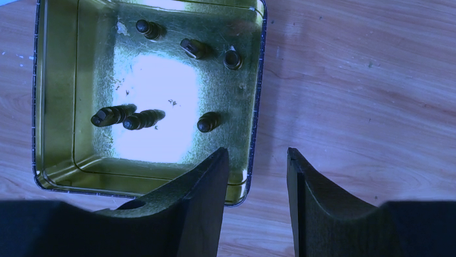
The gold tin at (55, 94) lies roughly 20 cm from the fingertips.
